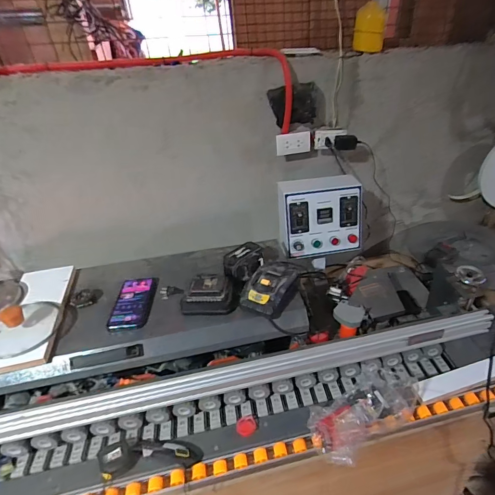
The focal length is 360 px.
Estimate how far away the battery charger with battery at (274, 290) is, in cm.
90.3
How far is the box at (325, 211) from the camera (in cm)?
117.1
